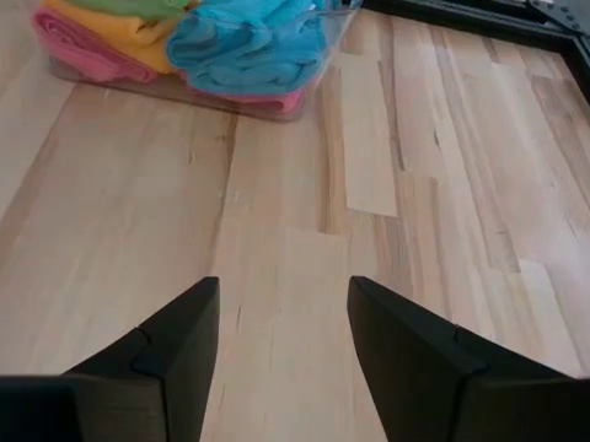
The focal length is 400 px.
[request] Give the horizontal offset in the image from the fingertips to the pink towel near x=90, y=55. (Unit: centimeters) Just the number. Use signs: + is right.
[reply] -13.8
[request] gripper pushed 20 centimetres where it points... still short of the pink towel near x=90, y=55? (Y/N)
[reply] Y
[request] From the camera's perspective on the wrist, up or down to point at the pink towel near x=90, y=55?
[reply] up
